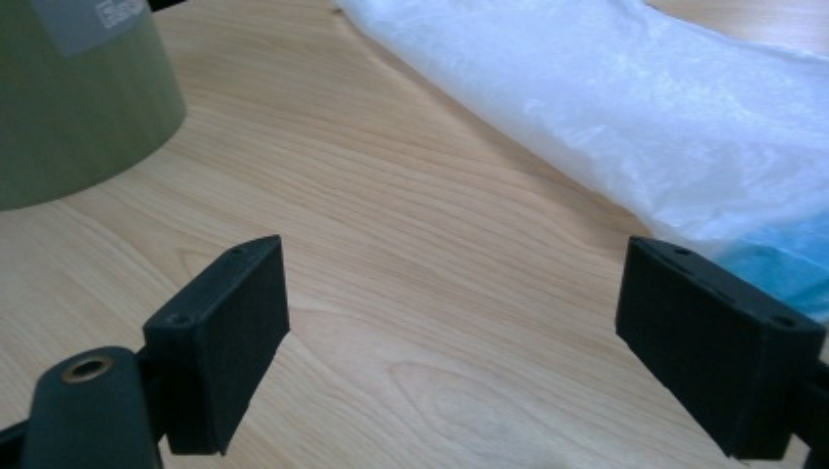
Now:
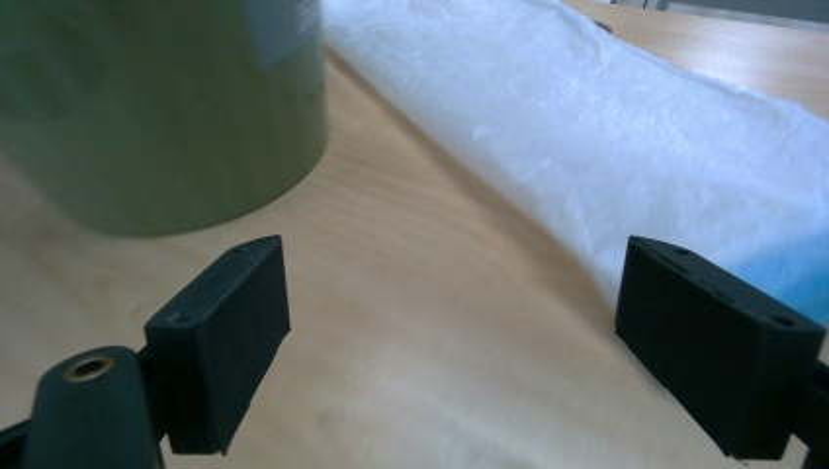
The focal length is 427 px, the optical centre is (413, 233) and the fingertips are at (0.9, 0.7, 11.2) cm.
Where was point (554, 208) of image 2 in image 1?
[610, 167]
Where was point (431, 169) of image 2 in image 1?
[481, 146]
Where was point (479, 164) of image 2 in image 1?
[531, 133]
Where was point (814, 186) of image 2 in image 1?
out of view
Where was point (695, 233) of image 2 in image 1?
[760, 191]
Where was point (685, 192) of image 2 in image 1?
[747, 153]
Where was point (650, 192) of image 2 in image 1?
[709, 154]
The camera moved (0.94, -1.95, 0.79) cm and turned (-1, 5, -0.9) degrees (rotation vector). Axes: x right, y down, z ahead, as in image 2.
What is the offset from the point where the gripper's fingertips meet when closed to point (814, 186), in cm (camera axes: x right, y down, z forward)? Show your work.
Match in image 1: out of view, so can't triangulate
Depth by eye ~ 21.7 cm
Right of the camera ~ 20.6 cm
Down from the camera ~ -2.4 cm
From the fingertips = (right, down, depth) - fingertips = (20.6, -2.4, 21.7) - (0.9, 0.7, 11.2) = (19.7, -3.1, 10.5) cm
Would closing now pinch that exact spot? no
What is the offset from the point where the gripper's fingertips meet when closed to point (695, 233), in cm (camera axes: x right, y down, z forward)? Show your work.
Match in image 1: (760, 191)
Lens distortion: small
Corrected for the turn = (760, 191) rotated by (1, -5, 0.9) degrees = (703, 191)
Disparity in y = 191 - 233 = -42 px
Pixels from centre = 191 - 233 = -42 px
Depth = (focal length * move down - pixels from centre * move ahead) / disparity = (427 * (-1.95) - (-42) * 0.79) / (-42) = (-832.65 - (-33.18)) / (-42) = -799.47 / (-42) = 19.0 cm
Right of the camera ~ 12.7 cm
Down from the camera ~ 0.0 cm
From the fingertips = (right, down, depth) - fingertips = (12.7, 0.0, 19.0) - (0.9, 0.7, 11.2) = (11.8, -0.7, 7.8) cm
Would closing now pinch that exact spot? no
